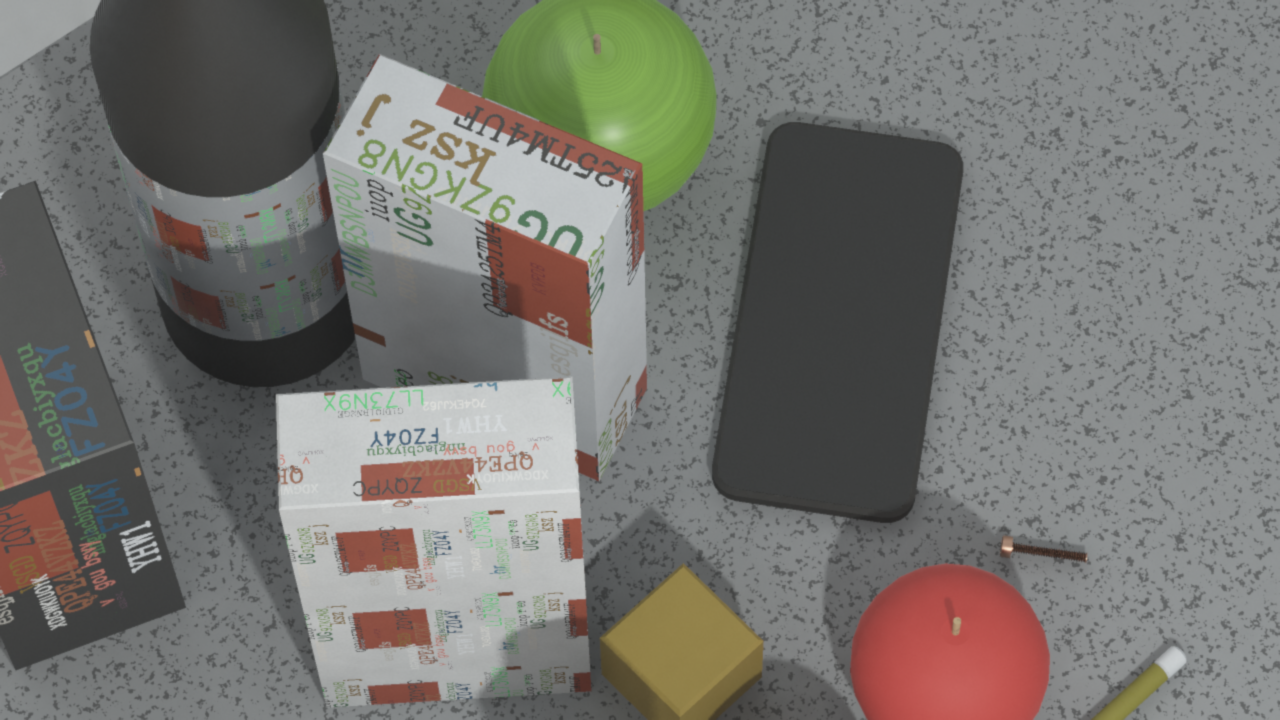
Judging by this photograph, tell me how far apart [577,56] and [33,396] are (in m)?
0.24

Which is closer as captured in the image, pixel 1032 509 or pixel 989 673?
pixel 989 673

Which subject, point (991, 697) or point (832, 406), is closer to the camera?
point (991, 697)

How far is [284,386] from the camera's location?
1429 mm

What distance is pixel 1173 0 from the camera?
1.49 metres

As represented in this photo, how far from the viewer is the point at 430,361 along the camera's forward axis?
1.39 m

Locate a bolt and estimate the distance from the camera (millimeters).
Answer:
(1038,551), 1396 millimeters

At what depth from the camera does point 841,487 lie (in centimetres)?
140.3

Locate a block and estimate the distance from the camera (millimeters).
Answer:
(681, 652), 1346 millimeters

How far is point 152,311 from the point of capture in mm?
1442

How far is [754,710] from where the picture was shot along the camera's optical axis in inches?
54.27

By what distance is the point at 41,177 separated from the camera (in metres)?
1.46

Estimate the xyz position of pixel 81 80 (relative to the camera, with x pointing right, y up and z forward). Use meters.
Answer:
(-0.204, 0.102, 1.480)

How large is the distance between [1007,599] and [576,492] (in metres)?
0.19

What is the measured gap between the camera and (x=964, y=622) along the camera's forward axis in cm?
132.5

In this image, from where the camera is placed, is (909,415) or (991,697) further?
(909,415)

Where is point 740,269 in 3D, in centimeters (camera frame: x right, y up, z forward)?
(3.6, 3.2, 144.6)

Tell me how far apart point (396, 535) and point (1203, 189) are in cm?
37.0

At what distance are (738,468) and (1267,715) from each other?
19.9cm
